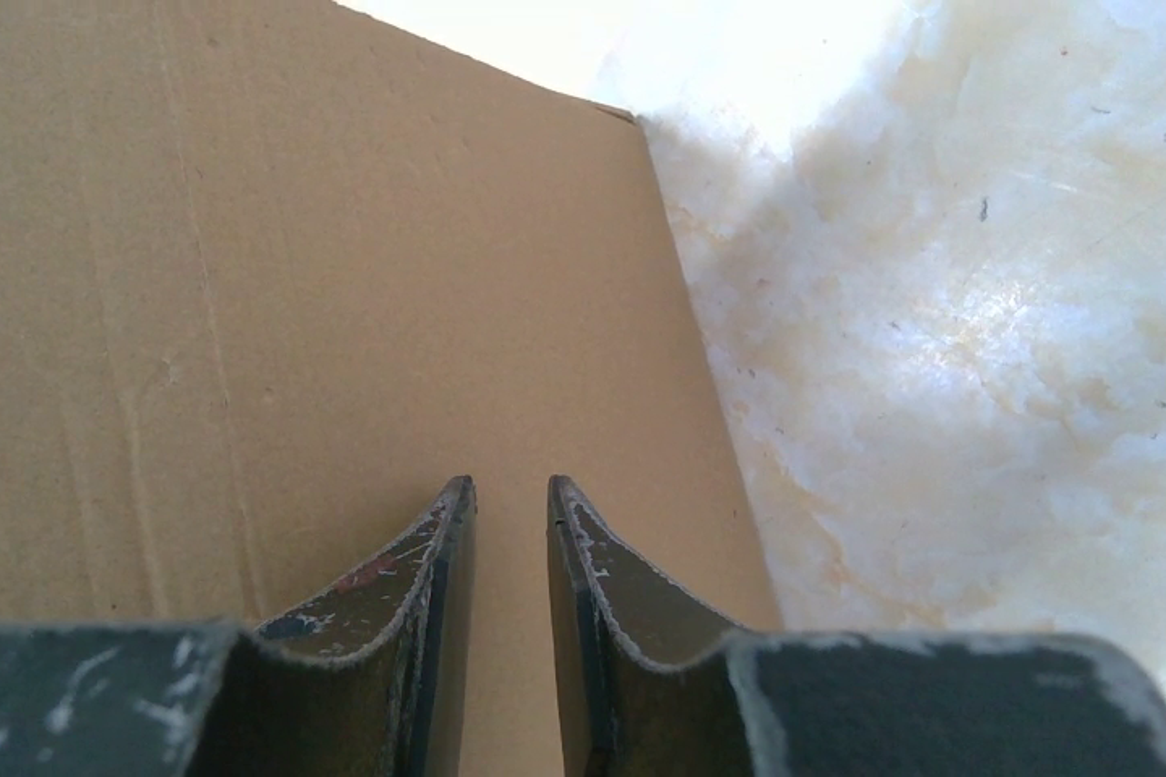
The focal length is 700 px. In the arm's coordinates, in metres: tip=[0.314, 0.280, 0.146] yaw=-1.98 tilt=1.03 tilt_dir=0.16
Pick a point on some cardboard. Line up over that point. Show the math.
Cardboard: at (264, 279)
Where the gripper would land: (763, 437)
Gap right in the image ≈ -0.037 m
Gap up in the image ≈ 0.044 m
Image right, in the arm's axes = (cos(yaw), sin(yaw)) = (cos(-1.98), sin(-1.98)) = (-0.398, -0.917)
Image up, in the arm's axes = (-sin(yaw), cos(yaw)) = (0.917, -0.398)
Move = gap right · image right + gap up · image up = -0.037 · (-0.398, -0.917) + 0.044 · (0.917, -0.398) = (0.055, 0.016) m
New position = tip + move = (0.314, 0.280) + (0.055, 0.016) = (0.369, 0.296) m
Distance to move = √(0.055² + 0.016²) = 0.057 m
Lined up already (within 0.02 m)? 0.057 ≥ 0.02, so no
